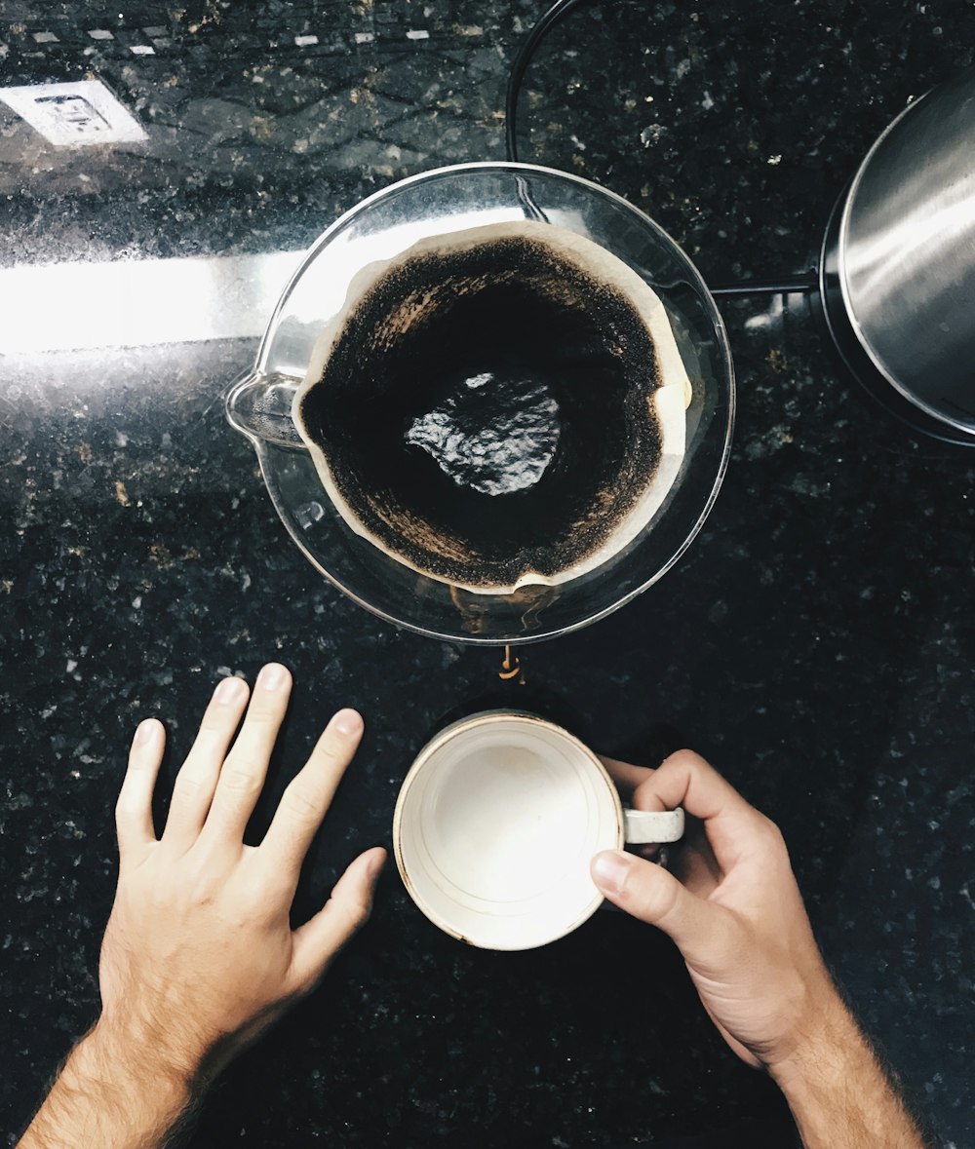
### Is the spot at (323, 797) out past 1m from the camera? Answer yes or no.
no

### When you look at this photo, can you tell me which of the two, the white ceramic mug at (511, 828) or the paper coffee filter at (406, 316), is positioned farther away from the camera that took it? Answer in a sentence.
Of the white ceramic mug at (511, 828) and the paper coffee filter at (406, 316), the one sitting further away is the white ceramic mug.

